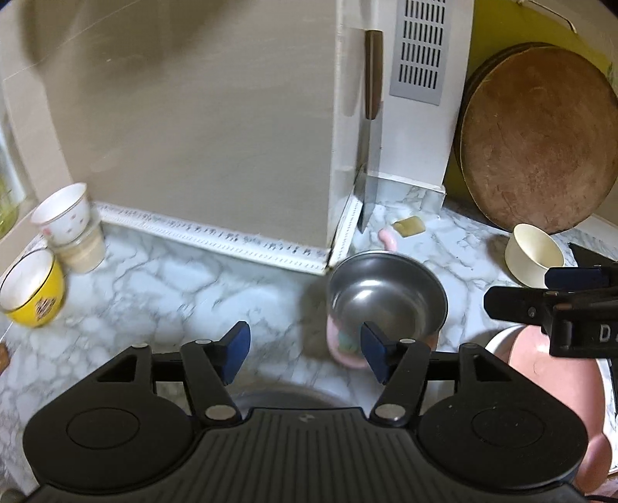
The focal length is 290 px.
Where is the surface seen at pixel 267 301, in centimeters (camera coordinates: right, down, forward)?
(-4.9, 5.6, 36.5)

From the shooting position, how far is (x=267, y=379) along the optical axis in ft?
0.937

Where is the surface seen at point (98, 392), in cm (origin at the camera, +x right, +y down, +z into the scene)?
(-5.6, 3.6, 5.7)

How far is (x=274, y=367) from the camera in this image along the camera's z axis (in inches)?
11.72

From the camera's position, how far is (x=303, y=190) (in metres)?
0.279

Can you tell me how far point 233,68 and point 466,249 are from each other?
1.432ft

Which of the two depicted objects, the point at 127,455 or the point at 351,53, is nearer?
the point at 127,455

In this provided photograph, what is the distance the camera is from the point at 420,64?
13.47 inches

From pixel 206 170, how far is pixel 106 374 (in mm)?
266

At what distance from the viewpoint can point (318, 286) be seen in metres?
0.343

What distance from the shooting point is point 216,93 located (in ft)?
0.750

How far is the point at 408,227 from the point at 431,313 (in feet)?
0.684

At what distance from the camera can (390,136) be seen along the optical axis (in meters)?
0.440

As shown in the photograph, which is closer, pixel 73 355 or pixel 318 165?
pixel 318 165

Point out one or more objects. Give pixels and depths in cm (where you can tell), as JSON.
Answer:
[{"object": "white plate", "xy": [496, 344], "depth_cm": 27.6}, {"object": "marble counter", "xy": [162, 293], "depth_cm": 36.8}, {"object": "pink plate", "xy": [541, 371], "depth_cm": 24.5}, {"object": "steel liner", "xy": [386, 305], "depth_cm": 32.4}, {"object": "large steel bowl", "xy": [278, 394]}]

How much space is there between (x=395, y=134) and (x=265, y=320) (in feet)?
1.167

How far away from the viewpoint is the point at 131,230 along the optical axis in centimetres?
39.7

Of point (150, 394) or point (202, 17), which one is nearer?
point (150, 394)
